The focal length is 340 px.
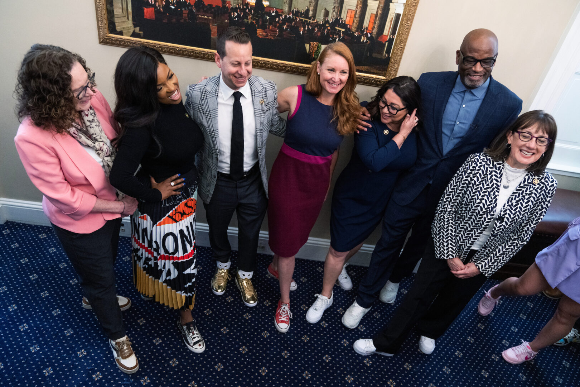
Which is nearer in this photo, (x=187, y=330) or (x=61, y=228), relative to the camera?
(x=61, y=228)

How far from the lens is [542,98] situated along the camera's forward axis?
2.42m

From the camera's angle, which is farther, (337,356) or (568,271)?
(337,356)

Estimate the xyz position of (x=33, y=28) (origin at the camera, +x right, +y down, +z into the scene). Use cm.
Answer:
(-150, -96, 201)

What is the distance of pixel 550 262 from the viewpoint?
6.17ft

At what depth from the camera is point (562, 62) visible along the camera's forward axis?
237 cm

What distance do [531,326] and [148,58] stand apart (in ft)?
9.98

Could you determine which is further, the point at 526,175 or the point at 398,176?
the point at 398,176

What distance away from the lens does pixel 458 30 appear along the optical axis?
2.02 meters

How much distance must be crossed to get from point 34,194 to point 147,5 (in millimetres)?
1743

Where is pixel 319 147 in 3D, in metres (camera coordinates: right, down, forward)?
(0.16, -0.26, 1.90)

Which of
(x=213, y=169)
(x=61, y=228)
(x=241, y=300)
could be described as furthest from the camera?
(x=241, y=300)

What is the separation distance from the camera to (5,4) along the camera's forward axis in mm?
1948

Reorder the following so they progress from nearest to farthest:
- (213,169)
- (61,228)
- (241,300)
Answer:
(61,228)
(213,169)
(241,300)

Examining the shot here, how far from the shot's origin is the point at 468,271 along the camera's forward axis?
1.89 m

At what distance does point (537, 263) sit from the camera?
77.6 inches

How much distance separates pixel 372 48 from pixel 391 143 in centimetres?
63

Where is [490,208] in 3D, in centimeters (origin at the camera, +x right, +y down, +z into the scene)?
(99, 7, 169)

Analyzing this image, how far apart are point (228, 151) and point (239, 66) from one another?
1.48 feet

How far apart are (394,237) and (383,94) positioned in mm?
888

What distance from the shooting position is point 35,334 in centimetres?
203

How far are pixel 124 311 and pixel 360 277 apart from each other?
175 cm

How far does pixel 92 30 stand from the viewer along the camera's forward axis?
201 cm
